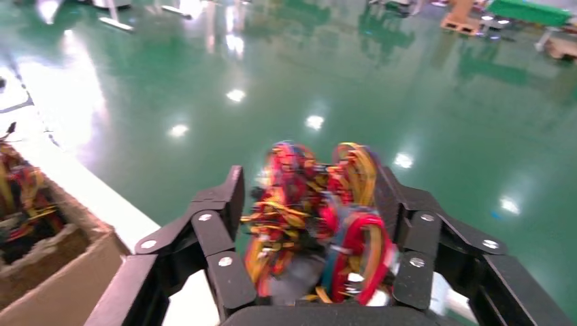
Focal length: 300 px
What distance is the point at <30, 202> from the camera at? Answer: 0.411 m.
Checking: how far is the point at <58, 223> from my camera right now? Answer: 0.441 m.
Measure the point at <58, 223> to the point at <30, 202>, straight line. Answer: 0.049 m.
